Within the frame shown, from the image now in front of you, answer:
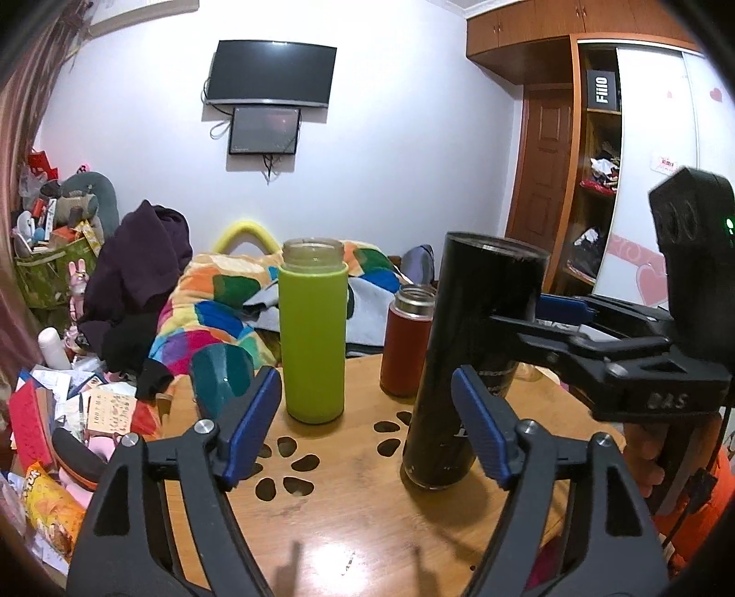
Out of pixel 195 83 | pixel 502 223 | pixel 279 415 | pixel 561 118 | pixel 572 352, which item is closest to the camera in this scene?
pixel 572 352

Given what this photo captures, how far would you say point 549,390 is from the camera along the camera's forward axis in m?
0.341

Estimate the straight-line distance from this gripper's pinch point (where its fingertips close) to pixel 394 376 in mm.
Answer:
199

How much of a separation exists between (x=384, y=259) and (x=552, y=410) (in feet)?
2.687

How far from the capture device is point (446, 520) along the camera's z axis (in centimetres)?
17.1

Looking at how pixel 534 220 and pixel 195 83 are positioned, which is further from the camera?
pixel 534 220

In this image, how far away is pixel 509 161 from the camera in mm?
2183

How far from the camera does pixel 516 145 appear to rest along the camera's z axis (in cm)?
207.7

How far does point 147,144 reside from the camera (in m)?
1.093

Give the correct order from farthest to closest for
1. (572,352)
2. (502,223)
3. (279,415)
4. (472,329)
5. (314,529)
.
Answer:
(502,223) → (279,415) → (314,529) → (472,329) → (572,352)

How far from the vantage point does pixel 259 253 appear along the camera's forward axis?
1.694 meters

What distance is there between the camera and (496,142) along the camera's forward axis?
204.7 cm

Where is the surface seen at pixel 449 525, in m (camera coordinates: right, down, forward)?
(0.066, 0.186, 0.167)

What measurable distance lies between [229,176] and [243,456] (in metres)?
1.744

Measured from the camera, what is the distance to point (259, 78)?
1169 millimetres

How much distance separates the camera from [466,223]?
226.8 cm

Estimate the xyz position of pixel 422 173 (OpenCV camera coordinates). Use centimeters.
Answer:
(40.5, -91.2, 191.6)

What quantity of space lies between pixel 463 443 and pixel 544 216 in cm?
242.6

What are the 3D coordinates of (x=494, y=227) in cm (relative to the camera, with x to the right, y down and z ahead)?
(120.4, -65.9, 243.1)

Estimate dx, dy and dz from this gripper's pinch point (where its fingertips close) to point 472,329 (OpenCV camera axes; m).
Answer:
(0.055, -0.018, 0.009)

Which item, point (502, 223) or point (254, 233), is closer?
point (254, 233)

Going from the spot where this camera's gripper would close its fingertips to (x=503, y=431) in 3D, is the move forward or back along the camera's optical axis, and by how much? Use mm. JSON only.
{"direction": "back", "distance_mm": 58}

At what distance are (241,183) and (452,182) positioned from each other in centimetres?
155.4

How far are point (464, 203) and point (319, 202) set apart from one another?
3.987 ft

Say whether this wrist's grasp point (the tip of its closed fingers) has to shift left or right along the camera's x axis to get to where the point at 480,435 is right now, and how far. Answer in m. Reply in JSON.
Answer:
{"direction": "right", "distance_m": 0.038}

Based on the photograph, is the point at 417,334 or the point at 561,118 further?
the point at 561,118

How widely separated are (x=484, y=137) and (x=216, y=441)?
2586 millimetres
